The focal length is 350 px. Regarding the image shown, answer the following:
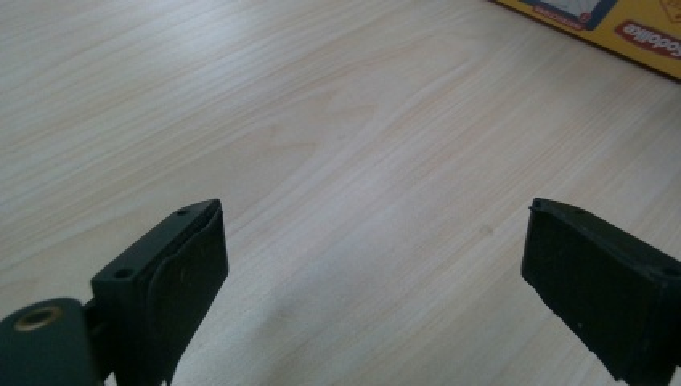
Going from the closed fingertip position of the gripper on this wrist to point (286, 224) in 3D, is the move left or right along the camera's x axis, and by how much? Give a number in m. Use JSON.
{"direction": "left", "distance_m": 0.034}

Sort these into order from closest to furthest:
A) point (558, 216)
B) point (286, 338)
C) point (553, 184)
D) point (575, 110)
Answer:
1. point (558, 216)
2. point (286, 338)
3. point (553, 184)
4. point (575, 110)

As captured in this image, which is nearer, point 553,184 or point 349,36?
point 553,184

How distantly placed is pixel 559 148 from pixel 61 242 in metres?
0.25

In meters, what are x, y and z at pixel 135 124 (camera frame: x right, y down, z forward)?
(-0.106, -0.035, 0.179)

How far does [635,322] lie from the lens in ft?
0.21

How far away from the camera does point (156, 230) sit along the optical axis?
0.251 feet

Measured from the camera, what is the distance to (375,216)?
0.17 metres

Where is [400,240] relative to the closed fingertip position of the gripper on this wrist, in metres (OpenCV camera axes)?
(0.018, 0.014, 0.047)

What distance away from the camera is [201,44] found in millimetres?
205

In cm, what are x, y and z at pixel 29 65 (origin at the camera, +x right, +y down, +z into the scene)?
(-17.1, -7.1, 19.1)

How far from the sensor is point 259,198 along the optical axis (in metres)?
0.17

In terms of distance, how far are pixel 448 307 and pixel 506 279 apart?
0.101ft

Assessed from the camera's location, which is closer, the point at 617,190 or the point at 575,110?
the point at 617,190

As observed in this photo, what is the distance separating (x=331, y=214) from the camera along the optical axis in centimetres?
16.4

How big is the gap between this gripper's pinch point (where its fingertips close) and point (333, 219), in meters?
0.05

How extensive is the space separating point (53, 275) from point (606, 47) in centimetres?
32.3

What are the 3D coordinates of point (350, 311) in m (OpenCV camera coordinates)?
(0.004, 0.049, 0.146)

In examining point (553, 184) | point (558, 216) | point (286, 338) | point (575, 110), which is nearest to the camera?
point (558, 216)

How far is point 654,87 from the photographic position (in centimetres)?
21.2

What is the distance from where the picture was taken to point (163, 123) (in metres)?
0.18

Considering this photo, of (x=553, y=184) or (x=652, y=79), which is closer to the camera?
(x=553, y=184)

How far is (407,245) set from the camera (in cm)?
15.9

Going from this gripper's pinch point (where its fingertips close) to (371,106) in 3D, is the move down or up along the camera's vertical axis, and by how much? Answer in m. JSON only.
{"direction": "up", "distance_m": 0.055}

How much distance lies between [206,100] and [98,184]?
67 mm

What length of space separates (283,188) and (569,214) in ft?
0.39

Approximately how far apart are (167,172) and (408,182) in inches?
4.63
